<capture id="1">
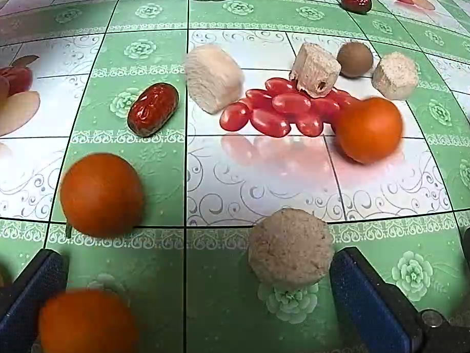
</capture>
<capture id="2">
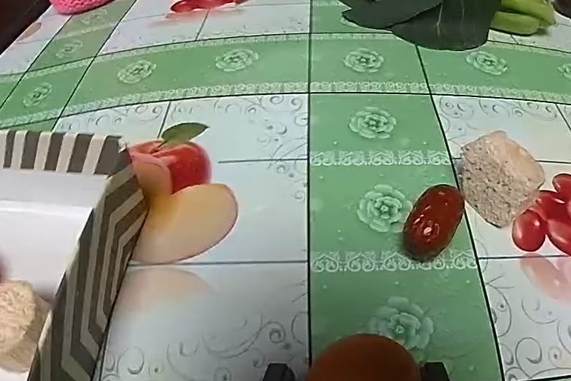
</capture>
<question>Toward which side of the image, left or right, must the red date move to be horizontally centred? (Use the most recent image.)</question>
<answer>left</answer>
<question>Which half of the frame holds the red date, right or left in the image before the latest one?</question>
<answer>left</answer>
